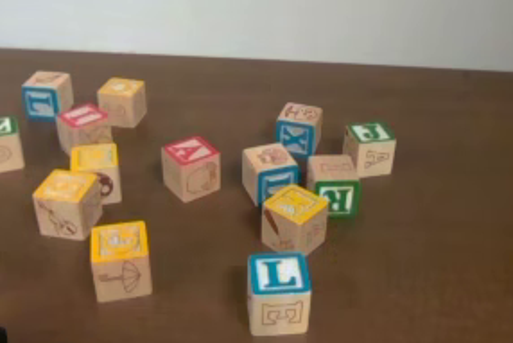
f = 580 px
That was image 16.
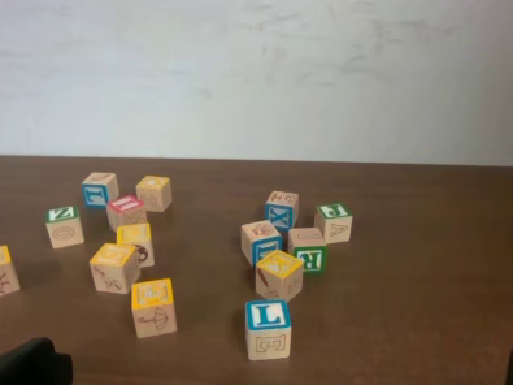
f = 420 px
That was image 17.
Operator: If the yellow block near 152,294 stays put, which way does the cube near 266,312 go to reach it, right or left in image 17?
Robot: left
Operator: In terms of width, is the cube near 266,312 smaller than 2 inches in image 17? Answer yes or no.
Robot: yes
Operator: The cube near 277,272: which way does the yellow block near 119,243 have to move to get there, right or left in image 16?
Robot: right
